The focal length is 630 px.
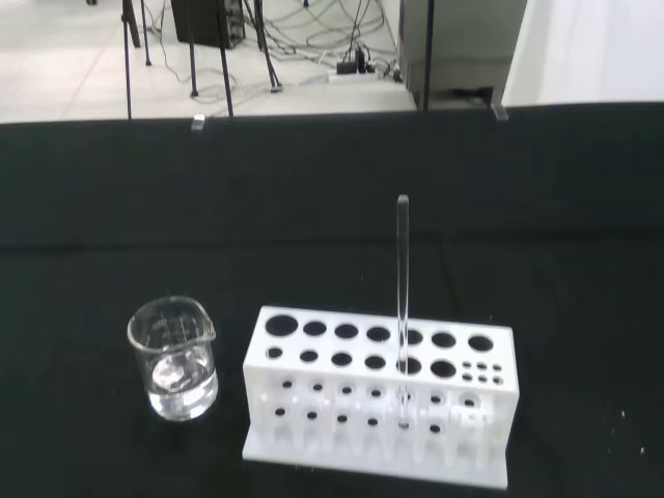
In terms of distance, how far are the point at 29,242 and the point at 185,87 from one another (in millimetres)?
2188

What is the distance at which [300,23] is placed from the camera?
11.642 feet

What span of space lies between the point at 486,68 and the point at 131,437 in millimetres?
2275

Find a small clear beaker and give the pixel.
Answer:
[174,358]

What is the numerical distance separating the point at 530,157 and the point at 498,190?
10.6 cm

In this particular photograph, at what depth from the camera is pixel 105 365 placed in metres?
0.652

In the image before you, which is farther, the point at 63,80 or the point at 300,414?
the point at 63,80

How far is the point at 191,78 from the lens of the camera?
2.858 metres

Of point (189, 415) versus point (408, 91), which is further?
point (408, 91)

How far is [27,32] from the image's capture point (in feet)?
11.166

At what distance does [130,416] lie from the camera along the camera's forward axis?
60.3cm

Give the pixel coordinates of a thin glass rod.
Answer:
[402, 281]

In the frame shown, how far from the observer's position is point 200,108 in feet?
8.875

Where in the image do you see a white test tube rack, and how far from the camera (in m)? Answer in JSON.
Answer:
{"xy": [378, 393], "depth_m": 0.555}

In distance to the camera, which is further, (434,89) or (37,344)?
(434,89)

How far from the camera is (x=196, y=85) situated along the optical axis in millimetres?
2871

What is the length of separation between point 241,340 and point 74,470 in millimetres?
197

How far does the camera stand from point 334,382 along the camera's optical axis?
1.748 feet

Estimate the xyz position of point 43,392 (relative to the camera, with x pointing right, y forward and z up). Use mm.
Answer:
(-286, 627, -140)

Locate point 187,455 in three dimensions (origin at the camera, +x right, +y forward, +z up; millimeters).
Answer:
(-132, 570, -184)
